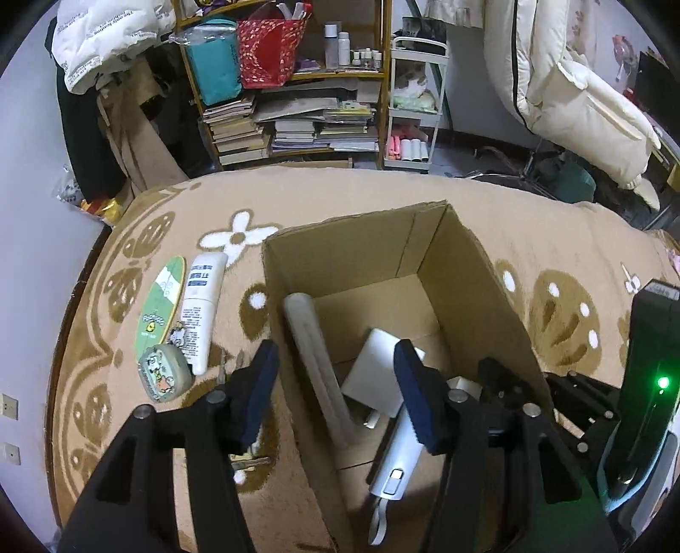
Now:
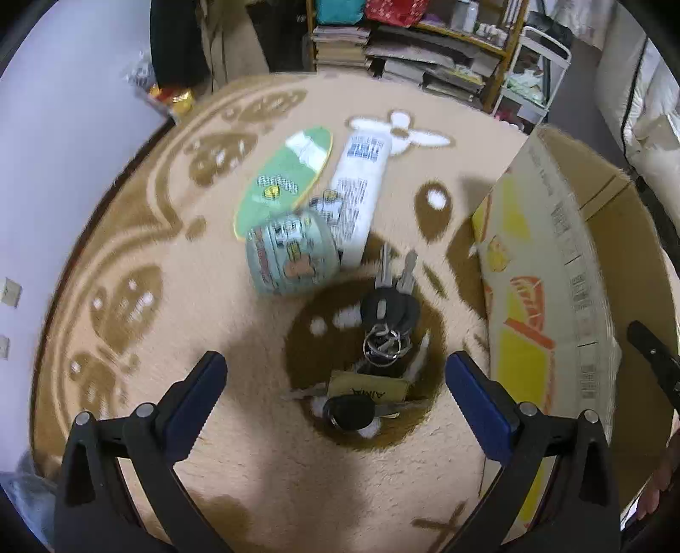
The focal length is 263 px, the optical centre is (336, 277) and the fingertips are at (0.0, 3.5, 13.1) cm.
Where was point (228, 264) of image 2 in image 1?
[138, 381]
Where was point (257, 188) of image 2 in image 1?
[143, 324]
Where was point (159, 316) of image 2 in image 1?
[112, 419]
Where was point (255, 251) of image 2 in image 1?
[143, 375]
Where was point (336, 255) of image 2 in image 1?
[185, 370]
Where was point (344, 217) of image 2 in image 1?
[187, 340]
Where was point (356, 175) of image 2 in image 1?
[192, 303]
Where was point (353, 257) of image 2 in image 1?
[200, 366]
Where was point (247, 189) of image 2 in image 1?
[138, 326]
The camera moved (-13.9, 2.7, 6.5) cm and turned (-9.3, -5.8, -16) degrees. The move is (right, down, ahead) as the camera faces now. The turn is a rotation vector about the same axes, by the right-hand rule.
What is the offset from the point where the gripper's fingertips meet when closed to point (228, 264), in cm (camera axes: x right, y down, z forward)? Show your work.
Same point in image 1: (138, 381)
Lens distortion: too large to triangulate
Depth ≈ 18.8 cm
Right of the camera ≈ -8.2 cm
Down from the camera ≈ -1.0 cm
Offset = (right, down, depth) - fingertips = (-8.2, -1.0, 18.8) - (0.0, 3.5, 13.1) = (-8.2, -4.5, 5.7) cm
Between the fingers? no
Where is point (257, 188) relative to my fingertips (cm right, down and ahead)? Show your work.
Same point in image 1: (143, 324)
Lens distortion: too large to triangulate
Depth ≈ 20.6 cm
Right of the camera ≈ -6.6 cm
Down from the camera ≈ -7.6 cm
Offset = (right, down, depth) - fingertips = (-6.6, -7.6, 20.6) - (0.0, 3.5, 13.1) = (-6.6, -11.1, 7.5) cm
Between the fingers? no
